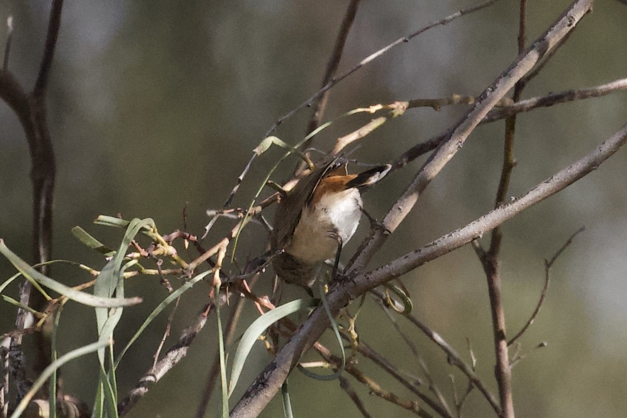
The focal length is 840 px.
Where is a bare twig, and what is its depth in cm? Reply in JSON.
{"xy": [545, 287], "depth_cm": 50.3}
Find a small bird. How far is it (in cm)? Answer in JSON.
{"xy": [318, 220], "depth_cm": 44.5}
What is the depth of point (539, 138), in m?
0.63
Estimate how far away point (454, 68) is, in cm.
62.3
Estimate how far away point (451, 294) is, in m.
0.64
